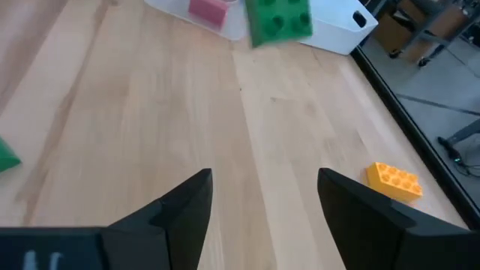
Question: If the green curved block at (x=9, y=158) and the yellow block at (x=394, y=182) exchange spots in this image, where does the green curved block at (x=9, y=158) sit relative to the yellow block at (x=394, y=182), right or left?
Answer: right

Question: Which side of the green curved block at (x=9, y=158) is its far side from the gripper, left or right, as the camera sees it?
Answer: left

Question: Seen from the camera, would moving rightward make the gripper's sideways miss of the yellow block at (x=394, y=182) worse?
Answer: no

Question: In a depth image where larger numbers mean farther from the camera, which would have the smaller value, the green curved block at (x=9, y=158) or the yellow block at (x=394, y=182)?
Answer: the green curved block

